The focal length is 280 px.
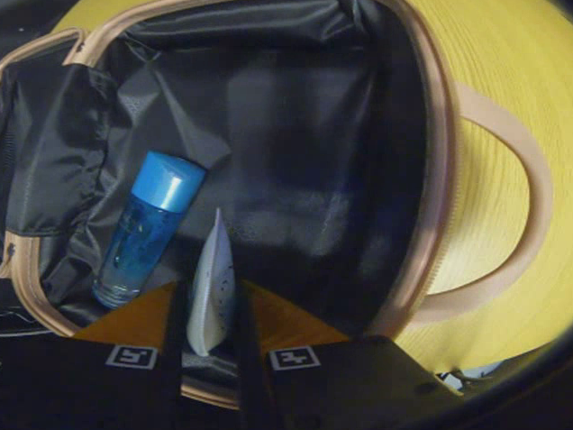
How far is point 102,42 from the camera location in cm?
13.6

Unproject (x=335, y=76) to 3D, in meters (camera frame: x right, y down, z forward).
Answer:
(0.045, -0.112, 0.175)

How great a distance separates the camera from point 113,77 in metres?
0.162

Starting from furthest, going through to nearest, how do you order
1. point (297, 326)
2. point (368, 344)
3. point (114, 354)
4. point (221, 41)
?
point (221, 41) > point (297, 326) > point (368, 344) > point (114, 354)

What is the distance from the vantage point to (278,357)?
0.253ft

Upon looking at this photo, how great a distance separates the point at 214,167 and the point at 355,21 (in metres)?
0.166

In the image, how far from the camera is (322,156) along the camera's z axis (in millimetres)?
179

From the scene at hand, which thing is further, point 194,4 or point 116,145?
point 116,145

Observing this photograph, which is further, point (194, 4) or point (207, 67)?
point (207, 67)

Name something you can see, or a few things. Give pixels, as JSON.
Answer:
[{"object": "open suitcase", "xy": [430, 122]}, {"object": "pale flat tube", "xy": [212, 293]}]

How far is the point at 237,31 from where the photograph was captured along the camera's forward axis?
156 millimetres

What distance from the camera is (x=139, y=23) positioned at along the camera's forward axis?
141 mm

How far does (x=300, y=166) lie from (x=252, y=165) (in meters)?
0.033

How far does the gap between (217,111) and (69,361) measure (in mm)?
195

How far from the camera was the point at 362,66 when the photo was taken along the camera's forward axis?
169 millimetres

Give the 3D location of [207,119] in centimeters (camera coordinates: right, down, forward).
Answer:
(-5.5, -8.0, 18.5)

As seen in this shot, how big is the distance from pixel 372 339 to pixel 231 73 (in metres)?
0.211

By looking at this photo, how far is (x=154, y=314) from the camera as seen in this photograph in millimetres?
101
